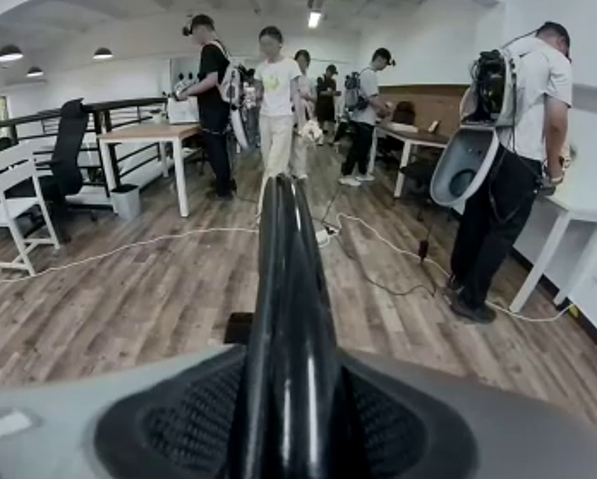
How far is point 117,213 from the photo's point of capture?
220.8 centimetres

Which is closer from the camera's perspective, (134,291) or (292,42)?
(134,291)

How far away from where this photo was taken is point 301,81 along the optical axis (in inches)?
75.52

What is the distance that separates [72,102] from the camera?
170.7 cm

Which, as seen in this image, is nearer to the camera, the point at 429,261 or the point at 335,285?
the point at 335,285

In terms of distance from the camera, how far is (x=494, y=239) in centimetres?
122.0

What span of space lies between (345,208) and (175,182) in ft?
7.107

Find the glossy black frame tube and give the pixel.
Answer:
(287, 316)

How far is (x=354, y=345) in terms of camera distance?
4.081 feet

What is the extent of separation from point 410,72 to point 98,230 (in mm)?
5044

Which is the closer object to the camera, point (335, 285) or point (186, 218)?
point (335, 285)

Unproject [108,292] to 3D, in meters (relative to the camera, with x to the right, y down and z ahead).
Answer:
(-1.149, 0.340, 1.351)

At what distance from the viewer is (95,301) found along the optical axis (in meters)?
1.275

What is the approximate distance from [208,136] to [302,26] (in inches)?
217.40

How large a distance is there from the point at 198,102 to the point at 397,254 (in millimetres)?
2300

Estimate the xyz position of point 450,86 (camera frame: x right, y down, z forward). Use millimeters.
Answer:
(2016, -1977, 2793)

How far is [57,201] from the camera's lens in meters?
1.782

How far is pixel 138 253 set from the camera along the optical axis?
1.731 meters
